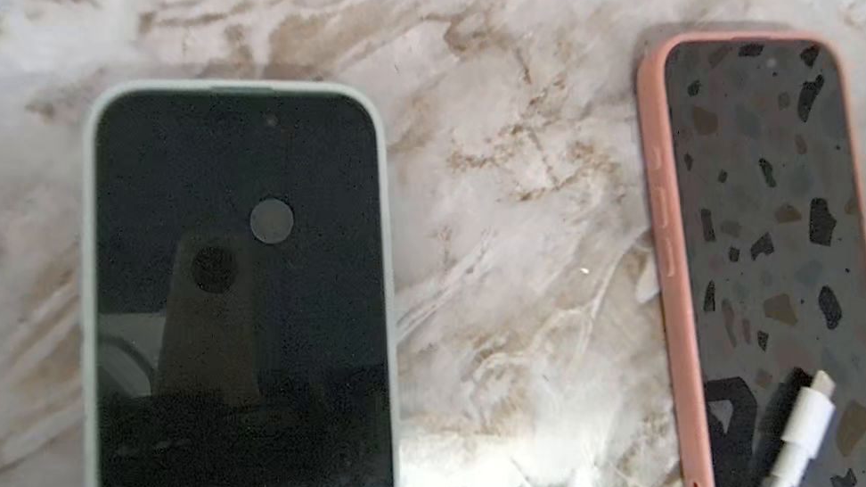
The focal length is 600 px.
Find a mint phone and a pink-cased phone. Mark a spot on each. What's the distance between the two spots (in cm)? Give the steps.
Mint phone: at (238, 374), depth ≈ 14.3 cm
Pink-cased phone: at (767, 270), depth ≈ 18.4 cm
Gap in the image plane ≈ 15.5 cm
Depth gap = 18.4 − 14.3 = 4.1 cm
Distance = √(gap in the image plane² + depth gap²) = √(15.5² + 4.1²) = 16.0 cm
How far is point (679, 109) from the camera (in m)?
0.181
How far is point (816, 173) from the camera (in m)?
0.192
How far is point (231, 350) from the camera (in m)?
0.143
